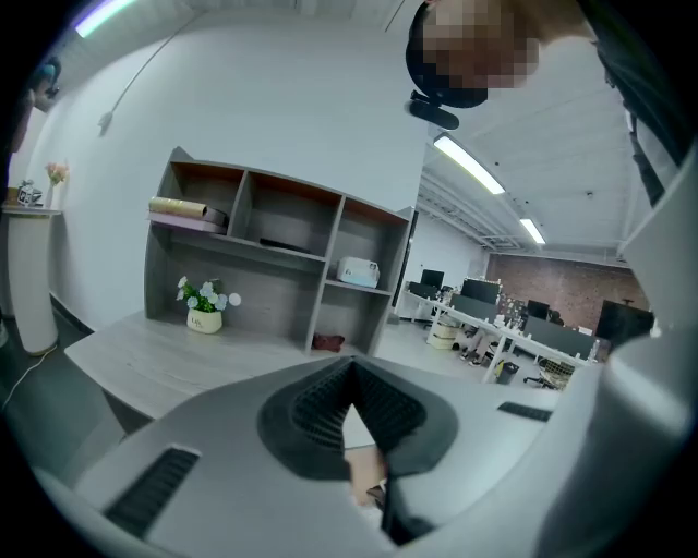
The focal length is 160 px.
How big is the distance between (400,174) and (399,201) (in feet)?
0.396

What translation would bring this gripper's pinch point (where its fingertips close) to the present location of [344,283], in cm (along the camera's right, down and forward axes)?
(-2.6, -3.8, 38.8)

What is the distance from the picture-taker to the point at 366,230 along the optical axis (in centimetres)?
61.0

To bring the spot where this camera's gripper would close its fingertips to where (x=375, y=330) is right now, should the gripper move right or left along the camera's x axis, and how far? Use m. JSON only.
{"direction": "right", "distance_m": 0.089}

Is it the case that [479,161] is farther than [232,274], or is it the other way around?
[479,161]

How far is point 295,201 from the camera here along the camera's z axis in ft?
1.719

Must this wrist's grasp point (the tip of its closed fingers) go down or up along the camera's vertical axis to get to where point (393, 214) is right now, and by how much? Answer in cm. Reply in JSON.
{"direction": "up", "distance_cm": 26.7}

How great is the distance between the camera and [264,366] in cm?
39.1

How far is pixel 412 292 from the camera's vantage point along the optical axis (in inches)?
130.23

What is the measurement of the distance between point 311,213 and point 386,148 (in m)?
0.433

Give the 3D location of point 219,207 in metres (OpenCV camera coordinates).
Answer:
(-0.445, -0.244, 0.448)

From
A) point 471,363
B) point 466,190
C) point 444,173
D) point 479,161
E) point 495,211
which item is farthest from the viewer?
point 495,211

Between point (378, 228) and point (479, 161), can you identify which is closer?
point (378, 228)

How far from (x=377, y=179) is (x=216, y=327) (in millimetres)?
812

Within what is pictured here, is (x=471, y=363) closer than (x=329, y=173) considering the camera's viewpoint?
No

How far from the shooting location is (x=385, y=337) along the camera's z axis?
2.485 m

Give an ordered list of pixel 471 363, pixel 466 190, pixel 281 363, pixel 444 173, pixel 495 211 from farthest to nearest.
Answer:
pixel 495 211, pixel 466 190, pixel 444 173, pixel 471 363, pixel 281 363

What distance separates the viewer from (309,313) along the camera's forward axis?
600 millimetres

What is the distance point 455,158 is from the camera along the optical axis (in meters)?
1.276

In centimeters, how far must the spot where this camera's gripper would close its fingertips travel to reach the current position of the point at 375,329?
51.4

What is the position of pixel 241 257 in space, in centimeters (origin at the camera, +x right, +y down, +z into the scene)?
(-37.3, -7.3, 50.4)

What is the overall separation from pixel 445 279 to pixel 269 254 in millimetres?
4245

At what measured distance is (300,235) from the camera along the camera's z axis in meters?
0.550

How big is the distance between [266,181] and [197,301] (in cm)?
42.9

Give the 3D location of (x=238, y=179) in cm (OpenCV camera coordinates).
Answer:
(-36.2, -32.4, 42.3)

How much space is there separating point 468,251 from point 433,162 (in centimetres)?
297.6

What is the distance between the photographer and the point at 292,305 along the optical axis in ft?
1.906
